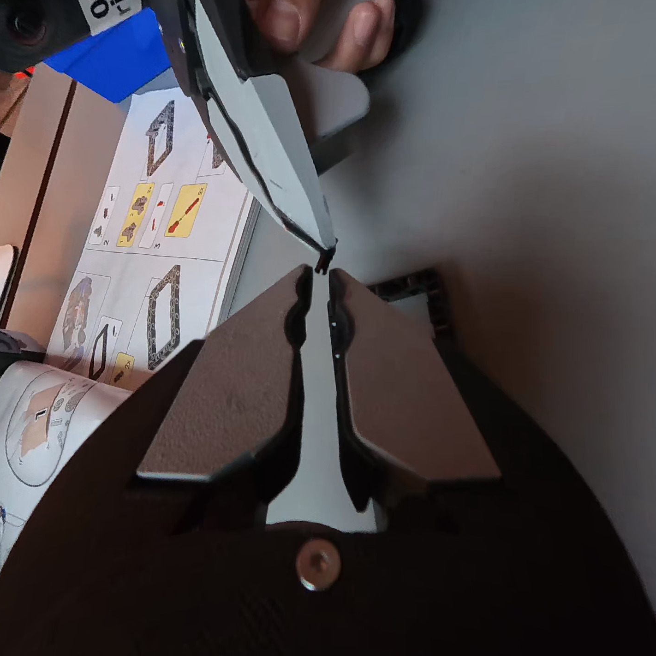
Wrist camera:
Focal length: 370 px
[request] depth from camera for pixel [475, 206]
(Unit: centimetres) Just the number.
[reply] 16.6
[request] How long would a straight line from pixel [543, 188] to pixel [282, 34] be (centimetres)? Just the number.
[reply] 12.2
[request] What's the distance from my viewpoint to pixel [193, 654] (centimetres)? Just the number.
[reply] 4.5
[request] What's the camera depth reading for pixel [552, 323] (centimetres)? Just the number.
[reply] 14.3
